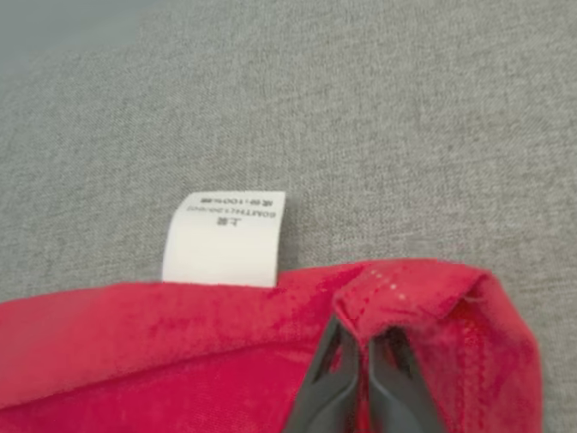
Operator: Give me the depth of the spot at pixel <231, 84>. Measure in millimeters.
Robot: About 157mm from the camera.
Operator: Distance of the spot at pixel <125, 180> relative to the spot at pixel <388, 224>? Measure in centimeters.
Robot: Just about 9.4cm.
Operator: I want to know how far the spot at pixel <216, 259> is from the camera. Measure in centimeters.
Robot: Looks like 11.7cm.
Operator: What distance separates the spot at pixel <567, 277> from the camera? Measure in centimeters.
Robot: I'd estimate 8.4cm.
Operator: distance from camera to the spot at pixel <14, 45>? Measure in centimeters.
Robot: The depth is 63.6cm.
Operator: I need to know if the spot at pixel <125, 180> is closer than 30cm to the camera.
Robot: yes
